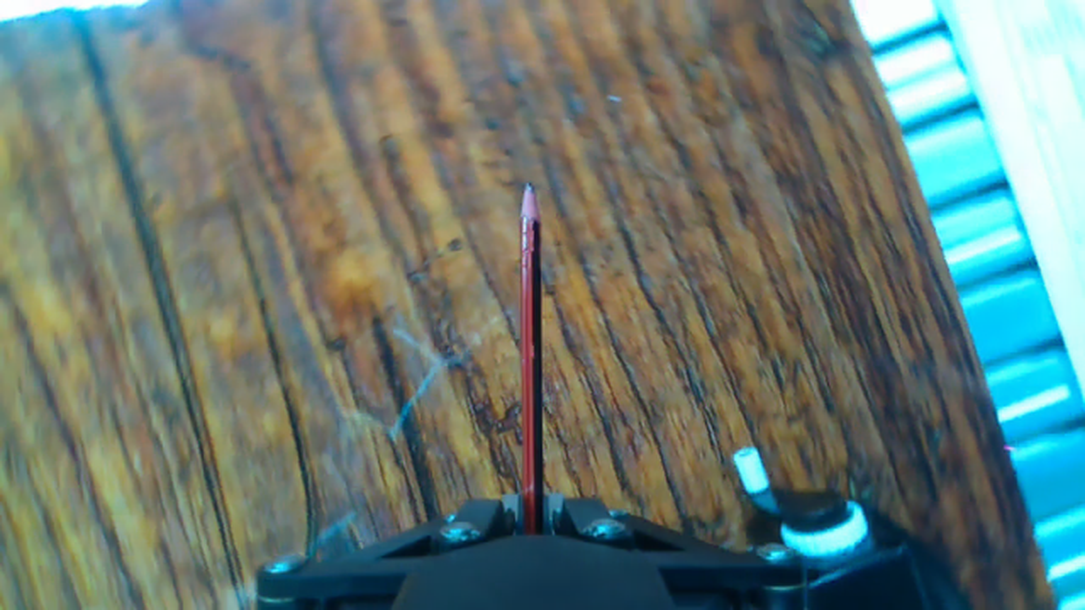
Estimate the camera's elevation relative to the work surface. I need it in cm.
36.0 cm

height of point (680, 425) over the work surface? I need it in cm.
0.0 cm

